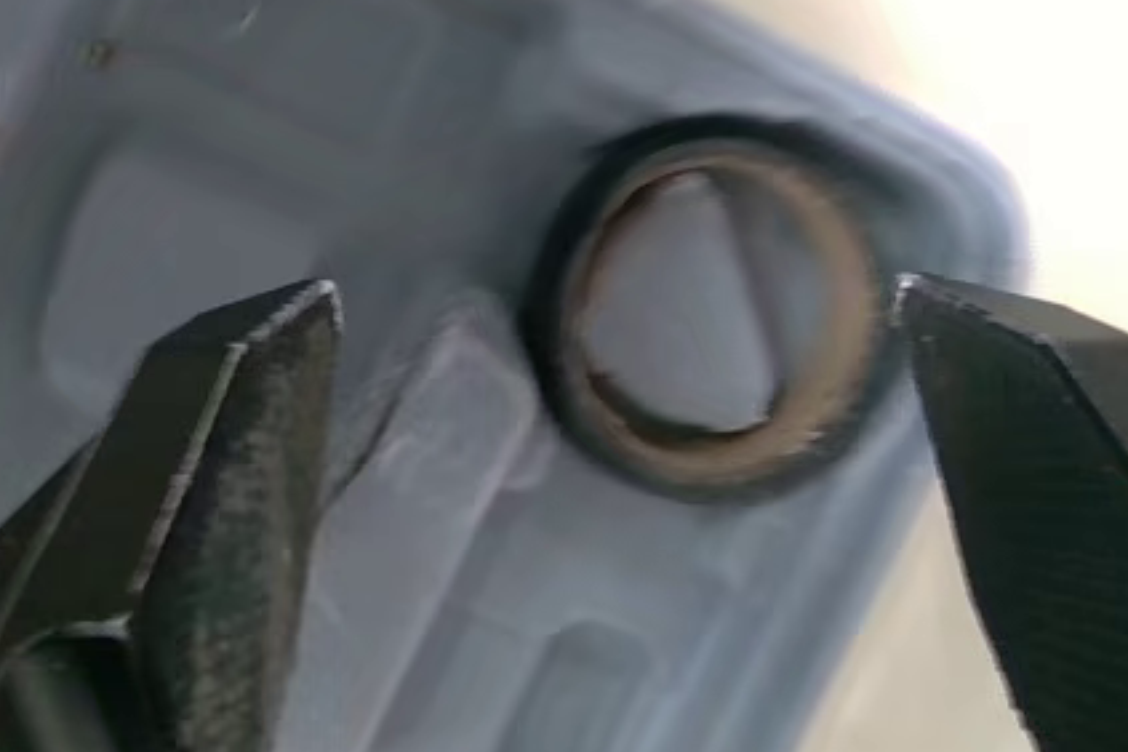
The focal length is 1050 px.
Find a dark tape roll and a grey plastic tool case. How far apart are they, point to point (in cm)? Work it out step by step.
Dark tape roll: at (692, 462), depth ≈ 11.7 cm
Grey plastic tool case: at (33, 89), depth ≈ 11.4 cm
Offset across the image ≈ 8.3 cm
Depth offset = 11.7 - 11.4 = 0.3 cm
Total distance = sqrt(offset across the image^2 + depth offset^2) = sqrt(8.3^2 + 0.3^2) = 8.3 cm
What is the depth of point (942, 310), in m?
0.094
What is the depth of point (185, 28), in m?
0.115
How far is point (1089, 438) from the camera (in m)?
0.069
